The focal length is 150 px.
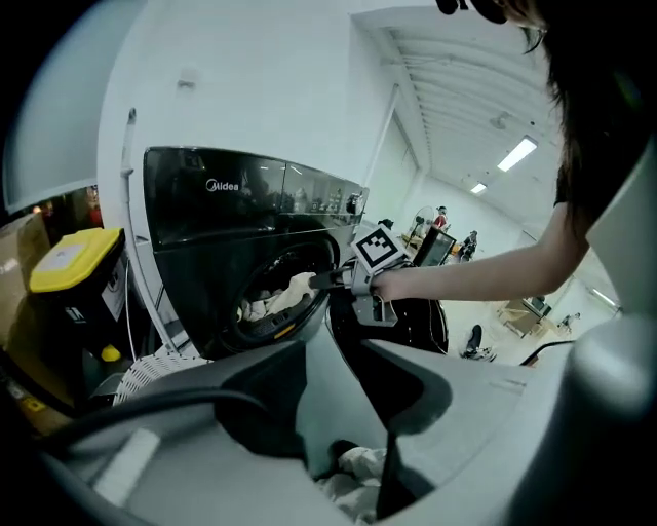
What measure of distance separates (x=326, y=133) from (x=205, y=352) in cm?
154.5

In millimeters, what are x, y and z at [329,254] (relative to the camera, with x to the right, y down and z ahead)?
(-10, -37, 521)

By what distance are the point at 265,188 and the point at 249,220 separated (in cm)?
5.8

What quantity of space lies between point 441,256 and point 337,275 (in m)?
2.908

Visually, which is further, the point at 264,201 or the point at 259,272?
the point at 259,272

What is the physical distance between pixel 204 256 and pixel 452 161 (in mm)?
5112

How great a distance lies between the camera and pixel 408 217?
4877mm

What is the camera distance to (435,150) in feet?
9.580

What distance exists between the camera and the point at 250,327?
0.456 metres

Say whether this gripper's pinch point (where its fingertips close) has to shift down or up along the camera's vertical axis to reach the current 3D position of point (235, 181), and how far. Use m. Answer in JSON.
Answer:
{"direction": "up", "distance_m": 0.174}

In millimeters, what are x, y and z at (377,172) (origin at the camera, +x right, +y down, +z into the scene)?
(778, -1597, 2363)

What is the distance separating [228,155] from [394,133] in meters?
3.156

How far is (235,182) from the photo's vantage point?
186mm

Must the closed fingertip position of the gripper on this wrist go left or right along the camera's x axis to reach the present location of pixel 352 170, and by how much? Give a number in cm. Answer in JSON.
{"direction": "right", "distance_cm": 22.8}

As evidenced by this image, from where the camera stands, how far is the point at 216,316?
27.5 centimetres

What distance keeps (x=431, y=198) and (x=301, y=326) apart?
18.784ft

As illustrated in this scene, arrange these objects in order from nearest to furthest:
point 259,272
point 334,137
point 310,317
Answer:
point 259,272 → point 310,317 → point 334,137

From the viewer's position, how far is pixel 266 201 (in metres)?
0.239

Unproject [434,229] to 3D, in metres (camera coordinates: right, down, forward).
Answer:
(1.898, -0.656, 2.513)

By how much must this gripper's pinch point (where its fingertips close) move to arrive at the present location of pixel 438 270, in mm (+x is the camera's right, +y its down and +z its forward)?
(170, -44, 117)

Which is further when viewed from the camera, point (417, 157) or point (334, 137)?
point (417, 157)

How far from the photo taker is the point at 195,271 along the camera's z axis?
0.660ft

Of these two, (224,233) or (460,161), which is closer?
(224,233)

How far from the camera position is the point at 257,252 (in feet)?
0.922

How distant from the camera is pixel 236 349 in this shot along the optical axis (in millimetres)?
380

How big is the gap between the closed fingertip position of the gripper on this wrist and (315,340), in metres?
0.868

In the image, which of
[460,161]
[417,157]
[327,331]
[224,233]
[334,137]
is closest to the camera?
[224,233]
